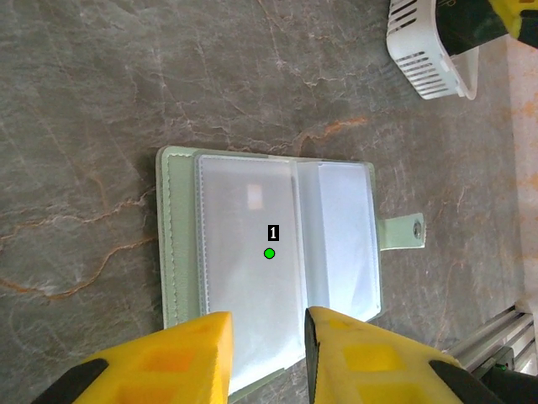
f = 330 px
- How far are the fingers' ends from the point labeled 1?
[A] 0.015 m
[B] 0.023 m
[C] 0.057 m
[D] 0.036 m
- C
